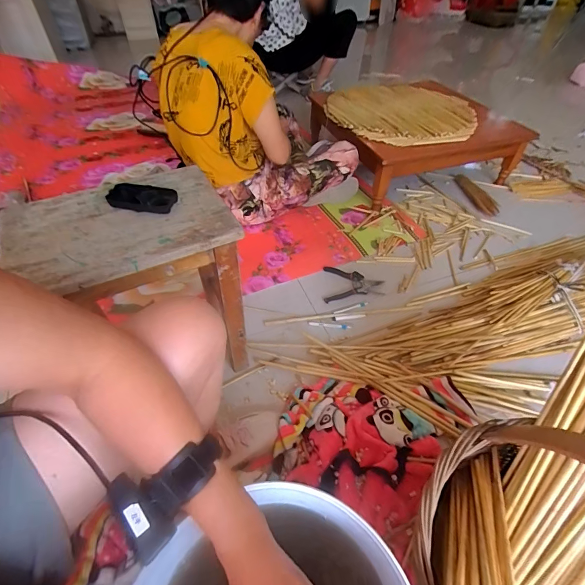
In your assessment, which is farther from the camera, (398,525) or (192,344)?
(398,525)

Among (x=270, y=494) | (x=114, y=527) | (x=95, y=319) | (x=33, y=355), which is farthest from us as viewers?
(x=114, y=527)

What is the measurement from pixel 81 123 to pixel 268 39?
3.928ft

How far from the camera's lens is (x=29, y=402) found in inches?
13.97

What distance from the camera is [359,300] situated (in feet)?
3.43

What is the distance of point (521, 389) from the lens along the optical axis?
2.759ft

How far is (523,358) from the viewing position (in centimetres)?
89.7

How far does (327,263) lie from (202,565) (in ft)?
2.90

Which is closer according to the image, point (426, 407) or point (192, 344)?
point (192, 344)

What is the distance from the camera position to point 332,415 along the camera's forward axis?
760mm

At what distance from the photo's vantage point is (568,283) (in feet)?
3.32

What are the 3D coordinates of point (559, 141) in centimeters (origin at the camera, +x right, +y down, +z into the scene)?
(146.1, -82.7, 186.7)

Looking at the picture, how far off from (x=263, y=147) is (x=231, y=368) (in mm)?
716

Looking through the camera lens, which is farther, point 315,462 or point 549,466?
point 315,462

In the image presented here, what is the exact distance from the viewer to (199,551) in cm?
41.3

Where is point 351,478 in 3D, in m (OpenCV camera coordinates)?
(0.116, 0.365, 0.672)

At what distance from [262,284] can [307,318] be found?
19.6cm

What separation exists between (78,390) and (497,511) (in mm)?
541

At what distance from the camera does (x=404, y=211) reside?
4.457 feet

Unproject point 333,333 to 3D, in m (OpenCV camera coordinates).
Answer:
(0.117, 0.117, 0.963)

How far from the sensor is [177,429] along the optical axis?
0.31 m

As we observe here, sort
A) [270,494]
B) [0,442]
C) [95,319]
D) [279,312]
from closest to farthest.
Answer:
[95,319] → [0,442] → [270,494] → [279,312]

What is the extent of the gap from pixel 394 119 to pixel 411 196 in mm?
312
